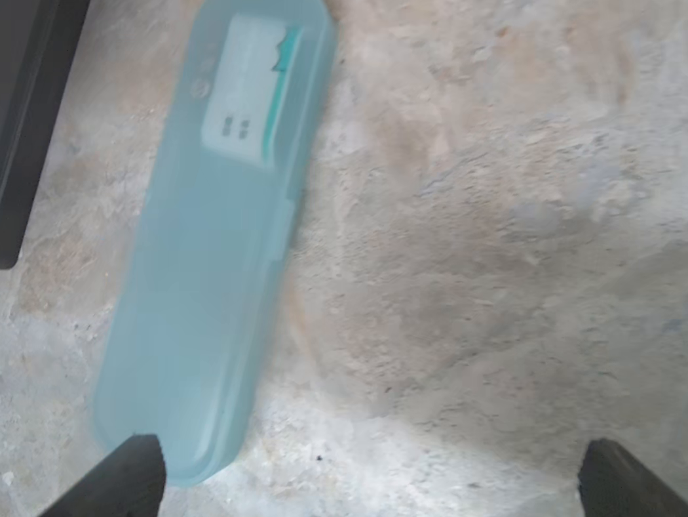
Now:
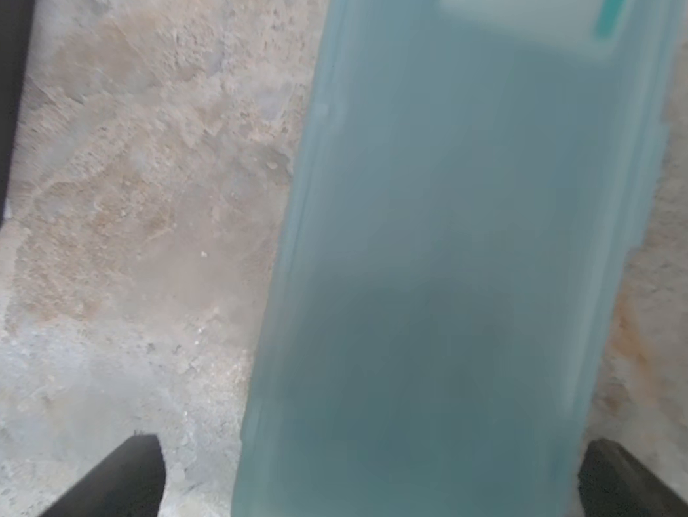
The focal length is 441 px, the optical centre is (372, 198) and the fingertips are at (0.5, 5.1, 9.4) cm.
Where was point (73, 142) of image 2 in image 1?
[55, 217]
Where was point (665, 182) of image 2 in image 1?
[316, 230]
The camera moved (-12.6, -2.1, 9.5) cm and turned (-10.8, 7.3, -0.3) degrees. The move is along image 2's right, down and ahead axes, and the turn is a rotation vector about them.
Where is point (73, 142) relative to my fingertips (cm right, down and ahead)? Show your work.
Match in image 1: (55, 217)
Lens distortion: small
Corrected for the turn = (55, 217) rotated by (10.8, -7.3, 0.3) degrees = (-43, 129)
Shift in x = -43 - 73 = -116 px
Pixels from centre = -43 - 372 = -415 px
Depth = (focal length * move right - pixels from centre * move ahead) / shift = (441 * (-12.6) - (-415) * 9.5) / (-116) = (-5556.6 - (-3942.5)) / (-116) = -1614.1 / (-116) = 13.9 cm
Right of the camera = (x - centre x) * depth / focal length = (73 - 372) * 13.9 / 441 = -9.4 cm
Down from the camera = (y - centre y) * depth / focal length = (142 - 198) * 13.9 / 441 = -1.8 cm
From the fingertips = (right, down, depth) - fingertips = (-9.4, -1.8, 13.9) - (0.5, 5.1, 9.4) = (-9.9, -6.9, 4.5) cm
Is that point where the fingertips would close? no
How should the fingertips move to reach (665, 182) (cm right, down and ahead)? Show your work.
Match in image 1: (316, 230)
Lens distortion: small
Corrected for the turn = (316, 230) rotated by (10.8, -7.3, 0.3) degrees = (257, 146)
Shift in x = 257 - 665 = -408 px
Pixels from centre = 257 - 372 = -115 px
Depth = (focal length * move right - pixels from centre * move ahead) / shift = (441 * (-12.6) - (-115) * 9.5) / (-408) = (-5556.6 - (-1092.5)) / (-408) = -4464.1 / (-408) = 10.9 cm
Right of the camera = (x - centre x) * depth / focal length = (665 - 372) * 10.9 / 441 = 7.2 cm
Down from the camera = (y - centre y) * depth / focal length = (182 - 198) * 10.9 / 441 = -0.4 cm
From the fingertips = (right, down, depth) - fingertips = (7.2, -0.4, 10.9) - (0.5, 5.1, 9.4) = (6.7, -5.5, 1.5) cm
Is that point where the fingertips would close? no
